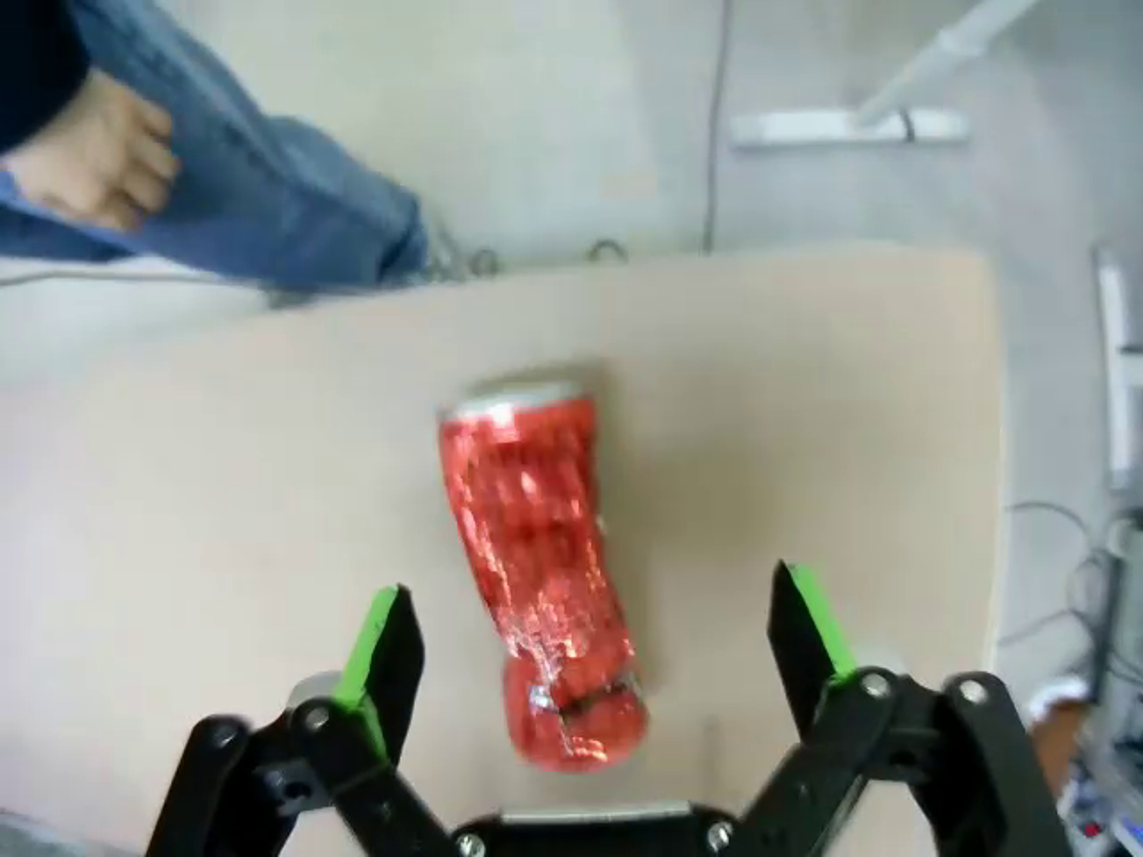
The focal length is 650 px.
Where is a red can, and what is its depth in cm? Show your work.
Pixel: (518, 445)
Edge pixels: (480, 590), (605, 569)
Apparent size = √((605 - 480)² + (590 - 569)²) = 127 px
True size ≈ 3.9 cm
Depth = focal length · true size / apparent size = 650 · 3.9 / 127 = 20.0 cm
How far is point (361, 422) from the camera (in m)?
0.234
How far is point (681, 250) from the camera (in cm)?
104.8
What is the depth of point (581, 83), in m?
1.008
